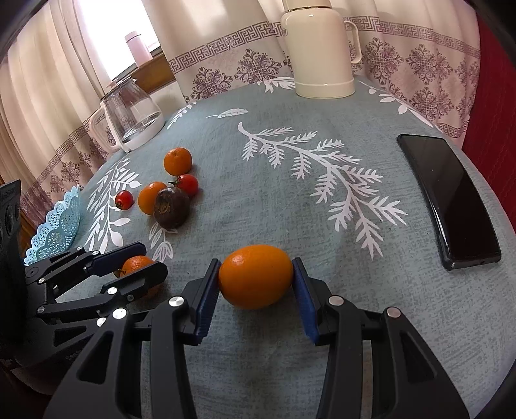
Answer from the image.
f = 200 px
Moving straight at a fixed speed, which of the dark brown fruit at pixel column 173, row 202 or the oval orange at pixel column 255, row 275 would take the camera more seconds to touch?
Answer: the dark brown fruit
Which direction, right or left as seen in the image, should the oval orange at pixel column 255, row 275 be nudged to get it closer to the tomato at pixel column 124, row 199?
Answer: left
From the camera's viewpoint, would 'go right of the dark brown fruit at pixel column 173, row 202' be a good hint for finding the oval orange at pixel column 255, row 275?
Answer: yes
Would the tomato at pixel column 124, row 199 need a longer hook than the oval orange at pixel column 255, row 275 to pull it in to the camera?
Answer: yes
